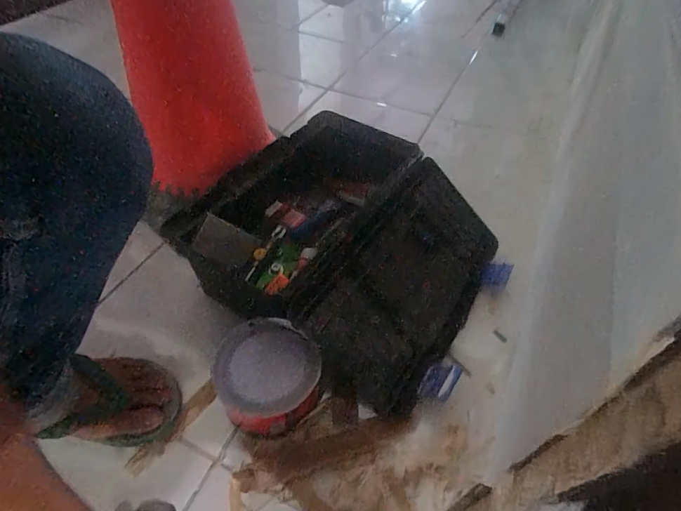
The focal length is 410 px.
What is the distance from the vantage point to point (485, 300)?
2.132 feet

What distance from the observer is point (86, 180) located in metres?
0.329

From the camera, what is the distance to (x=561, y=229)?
685mm

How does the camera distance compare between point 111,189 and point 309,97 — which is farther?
point 309,97

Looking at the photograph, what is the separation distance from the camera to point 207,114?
0.660m

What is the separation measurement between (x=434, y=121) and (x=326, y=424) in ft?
2.664

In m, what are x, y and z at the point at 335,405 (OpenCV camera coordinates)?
(-0.007, 0.192, 0.525)

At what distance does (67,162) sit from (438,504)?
1.663ft

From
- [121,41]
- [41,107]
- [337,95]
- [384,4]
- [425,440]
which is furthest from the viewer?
[384,4]

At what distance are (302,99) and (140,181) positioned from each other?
922 millimetres

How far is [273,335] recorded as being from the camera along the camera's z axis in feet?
1.741

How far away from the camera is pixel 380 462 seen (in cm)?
49.8

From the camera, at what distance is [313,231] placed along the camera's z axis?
70.6 centimetres

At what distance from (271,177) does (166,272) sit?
233mm

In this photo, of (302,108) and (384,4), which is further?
(384,4)

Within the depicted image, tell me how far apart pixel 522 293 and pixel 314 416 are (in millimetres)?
379

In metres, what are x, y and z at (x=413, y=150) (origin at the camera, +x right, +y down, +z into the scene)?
(0.120, -0.174, 0.681)

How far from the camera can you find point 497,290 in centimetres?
66.2

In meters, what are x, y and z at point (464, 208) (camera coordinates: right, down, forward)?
(0.211, -0.079, 0.699)

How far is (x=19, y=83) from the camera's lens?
0.287 m

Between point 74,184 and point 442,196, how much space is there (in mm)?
517

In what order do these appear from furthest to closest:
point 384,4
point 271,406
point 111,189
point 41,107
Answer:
point 384,4
point 271,406
point 111,189
point 41,107

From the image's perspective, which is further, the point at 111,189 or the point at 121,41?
the point at 121,41
